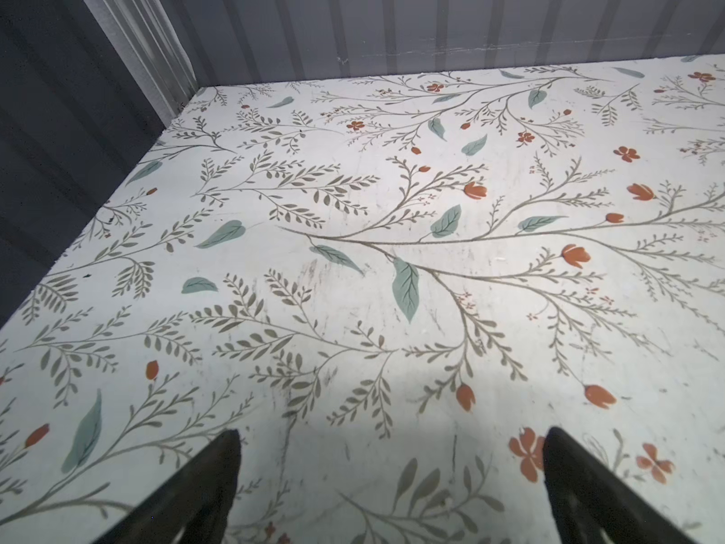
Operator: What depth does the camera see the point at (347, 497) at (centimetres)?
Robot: 12.0 cm.
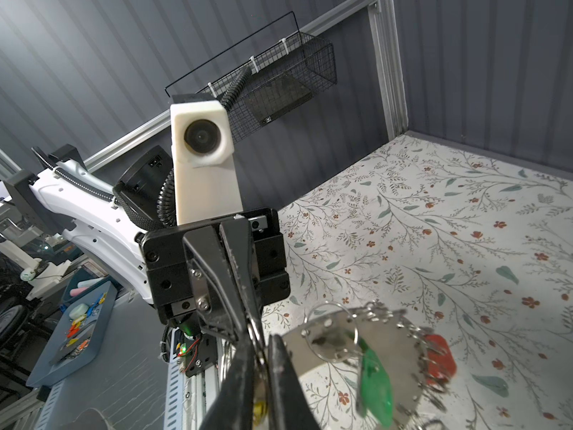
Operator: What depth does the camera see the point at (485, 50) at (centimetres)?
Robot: 53.1 cm.
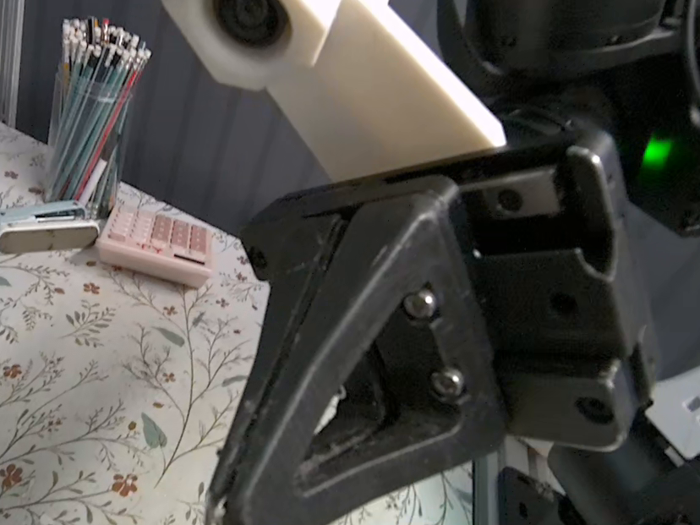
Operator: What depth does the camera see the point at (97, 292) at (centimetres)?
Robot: 50.8 cm.
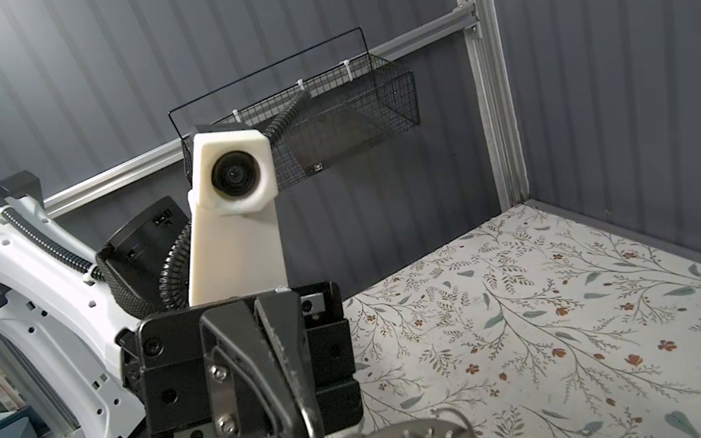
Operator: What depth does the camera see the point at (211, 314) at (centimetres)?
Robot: 16.9 cm.
